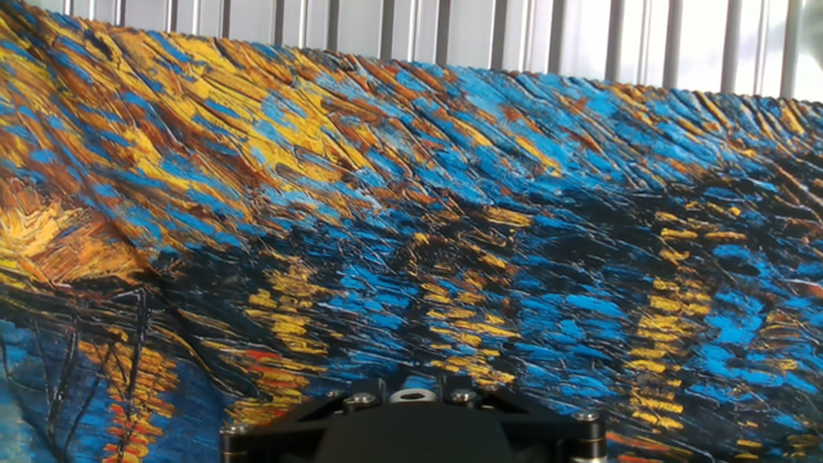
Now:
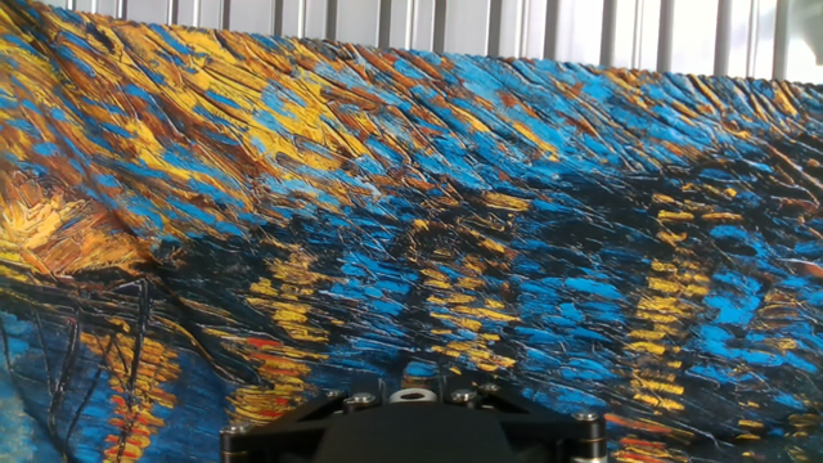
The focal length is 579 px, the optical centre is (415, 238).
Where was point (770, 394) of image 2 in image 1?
[770, 414]
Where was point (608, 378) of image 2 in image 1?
[608, 396]
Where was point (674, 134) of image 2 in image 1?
[679, 151]
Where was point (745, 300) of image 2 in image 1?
[746, 320]
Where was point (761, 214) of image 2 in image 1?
[765, 234]
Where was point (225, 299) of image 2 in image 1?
[224, 310]
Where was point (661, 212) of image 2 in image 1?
[664, 230]
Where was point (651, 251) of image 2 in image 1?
[653, 269]
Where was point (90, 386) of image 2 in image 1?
[89, 395]
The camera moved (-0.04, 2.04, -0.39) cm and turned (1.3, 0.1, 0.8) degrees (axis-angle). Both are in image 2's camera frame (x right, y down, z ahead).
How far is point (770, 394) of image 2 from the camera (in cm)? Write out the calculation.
Same point in image 1: (770, 414)
Lens distortion: small
With the camera's turn undone = (770, 414) rotated by (-1.3, -0.1, -0.8) degrees = (774, 423)
Disparity in y = 423 - 394 = 29 px
Pixels from centre = 423 - 238 = 185 px
Depth = (focal length · move down - pixels from centre · move ahead) / disparity = (579 · 2.04 - 185 · (-0.39)) / 29 = (1181.16 - (-72.15)) / 29 = 1253.31 / 29 = 43.2 cm
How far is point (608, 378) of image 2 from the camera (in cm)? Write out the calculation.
Same point in image 1: (608, 396)
Lens distortion: small
With the camera's turn undone = (608, 396) rotated by (-1.3, -0.1, -0.8) degrees = (610, 407)
Disparity in y = 407 - 378 = 29 px
Pixels from centre = 407 - 238 = 169 px
Depth = (focal length · move down - pixels from centre · move ahead) / disparity = (579 · 2.04 - 169 · (-0.39)) / 29 = (1181.16 - (-65.91)) / 29 = 1247.07 / 29 = 43.0 cm
